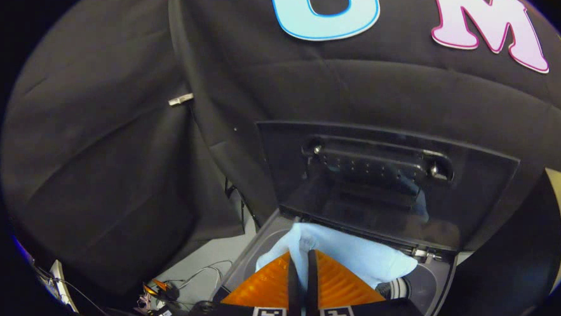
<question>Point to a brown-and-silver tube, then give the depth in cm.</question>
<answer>There isn't a brown-and-silver tube in this view.</answer>
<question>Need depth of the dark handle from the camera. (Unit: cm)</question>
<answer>About 20.8cm</answer>
